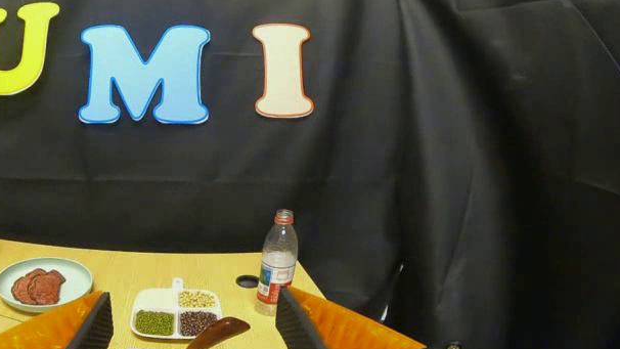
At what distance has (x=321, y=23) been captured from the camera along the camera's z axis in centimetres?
89.0

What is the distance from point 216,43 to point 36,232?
32.15 inches

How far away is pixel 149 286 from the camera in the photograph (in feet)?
1.846

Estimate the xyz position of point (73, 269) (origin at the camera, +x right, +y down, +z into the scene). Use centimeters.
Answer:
(-46.0, 23.7, 51.5)

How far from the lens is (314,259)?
0.931m

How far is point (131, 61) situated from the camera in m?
0.717

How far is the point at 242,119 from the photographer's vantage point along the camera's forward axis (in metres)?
0.841

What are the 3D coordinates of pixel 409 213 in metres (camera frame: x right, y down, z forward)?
(0.267, 0.113, 0.828)

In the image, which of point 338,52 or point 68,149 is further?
point 338,52

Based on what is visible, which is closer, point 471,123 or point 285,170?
point 471,123

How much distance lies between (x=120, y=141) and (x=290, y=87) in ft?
1.603

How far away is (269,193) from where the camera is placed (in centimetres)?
89.2

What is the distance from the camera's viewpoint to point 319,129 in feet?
2.985

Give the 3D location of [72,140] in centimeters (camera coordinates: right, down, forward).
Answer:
(-61.5, -9.8, 69.2)

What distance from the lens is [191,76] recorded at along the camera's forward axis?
78.1cm

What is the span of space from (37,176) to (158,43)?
0.548m

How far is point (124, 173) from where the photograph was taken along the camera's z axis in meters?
0.758

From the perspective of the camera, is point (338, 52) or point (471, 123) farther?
point (338, 52)

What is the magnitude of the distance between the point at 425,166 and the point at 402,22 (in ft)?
1.605

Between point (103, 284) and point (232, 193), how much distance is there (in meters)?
0.431

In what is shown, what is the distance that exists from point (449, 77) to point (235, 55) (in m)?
0.577
